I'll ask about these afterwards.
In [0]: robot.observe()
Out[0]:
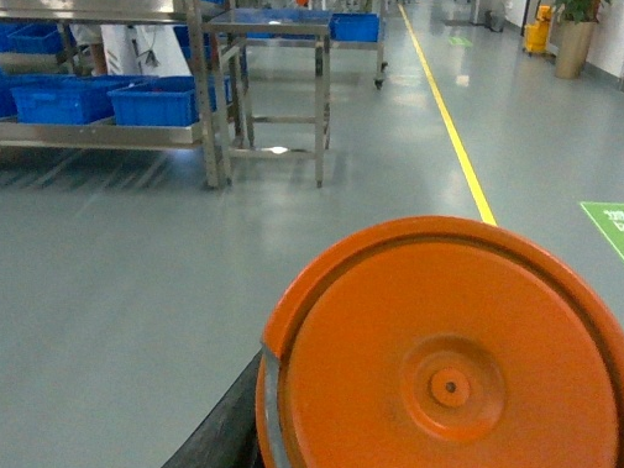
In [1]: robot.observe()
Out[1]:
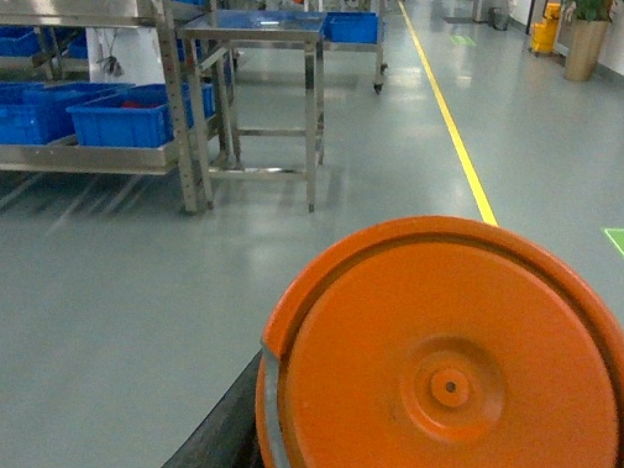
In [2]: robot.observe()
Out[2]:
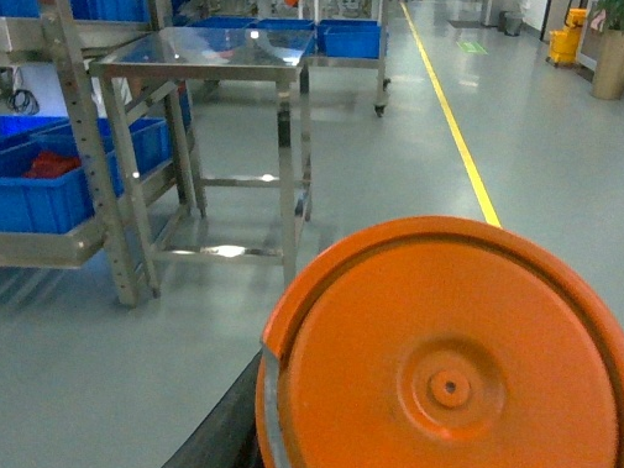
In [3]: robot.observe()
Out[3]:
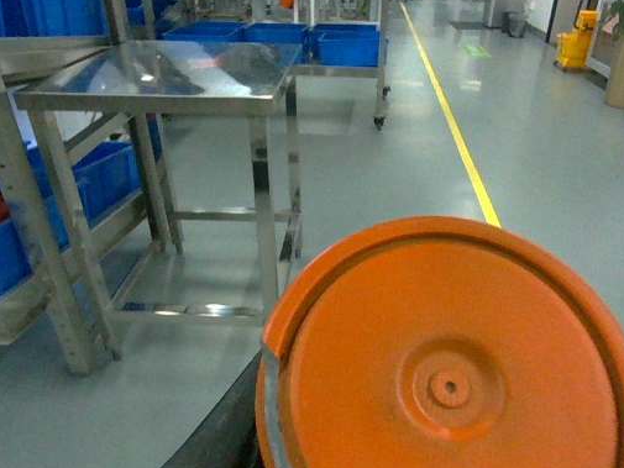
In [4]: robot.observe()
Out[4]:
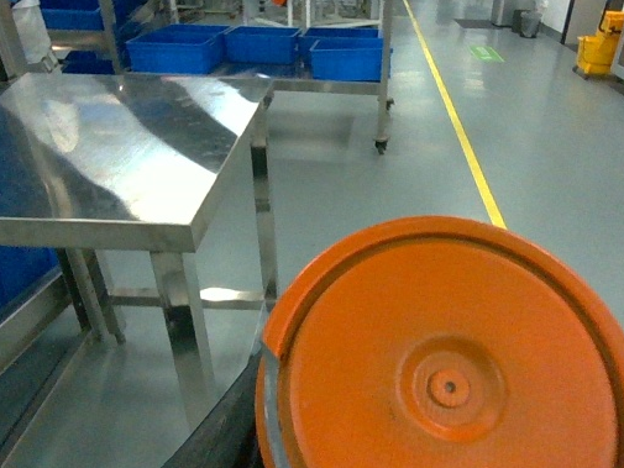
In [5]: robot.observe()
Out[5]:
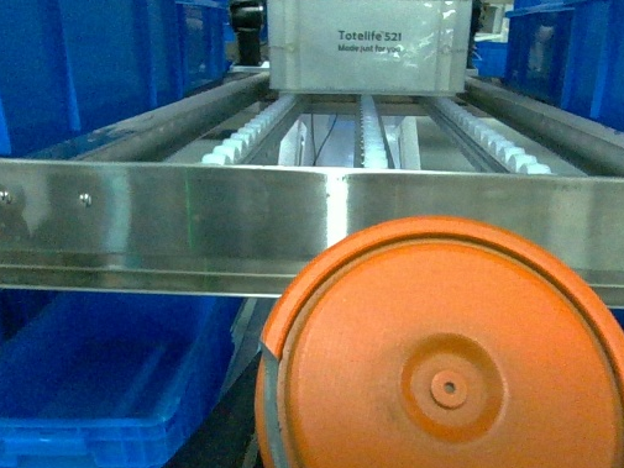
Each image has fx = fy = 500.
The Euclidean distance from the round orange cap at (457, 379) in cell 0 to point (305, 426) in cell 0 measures 2.1 cm.
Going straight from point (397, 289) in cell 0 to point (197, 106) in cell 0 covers 243.7 cm.
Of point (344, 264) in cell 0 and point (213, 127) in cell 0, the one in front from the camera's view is point (344, 264) in cell 0.
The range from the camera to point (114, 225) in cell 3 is 164.8 cm.
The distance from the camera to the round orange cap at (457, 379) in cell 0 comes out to 6.6 cm.
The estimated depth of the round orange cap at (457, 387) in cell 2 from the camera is 6.6 cm.
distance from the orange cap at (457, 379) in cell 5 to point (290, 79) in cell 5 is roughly 95.8 cm
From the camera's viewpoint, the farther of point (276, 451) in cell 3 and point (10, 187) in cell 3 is point (10, 187) in cell 3.
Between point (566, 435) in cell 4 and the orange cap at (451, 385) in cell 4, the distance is 1.6 cm.
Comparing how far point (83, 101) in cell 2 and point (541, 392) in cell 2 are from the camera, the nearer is point (541, 392) in cell 2.
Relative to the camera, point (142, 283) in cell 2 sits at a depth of 178.6 cm.
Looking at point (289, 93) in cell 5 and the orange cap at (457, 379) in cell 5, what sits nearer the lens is the orange cap at (457, 379) in cell 5.
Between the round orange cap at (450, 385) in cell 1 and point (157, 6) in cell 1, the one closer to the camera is the round orange cap at (450, 385) in cell 1.
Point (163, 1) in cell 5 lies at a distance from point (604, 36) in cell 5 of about 57.5 cm.
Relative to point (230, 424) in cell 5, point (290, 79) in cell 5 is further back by 89.5 cm.
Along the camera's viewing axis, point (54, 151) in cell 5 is 40.5 cm out.
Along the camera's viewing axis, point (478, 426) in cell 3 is 6.4 cm out.
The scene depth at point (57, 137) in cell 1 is 213.4 cm.
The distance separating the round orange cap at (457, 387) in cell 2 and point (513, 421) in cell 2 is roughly 0.8 cm.
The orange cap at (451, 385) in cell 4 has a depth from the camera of 6.6 cm.
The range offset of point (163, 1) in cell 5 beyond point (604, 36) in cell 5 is 11.1 cm.
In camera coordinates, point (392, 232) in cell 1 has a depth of 6.8 cm.
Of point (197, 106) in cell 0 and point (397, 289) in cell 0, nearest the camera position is point (397, 289) in cell 0.
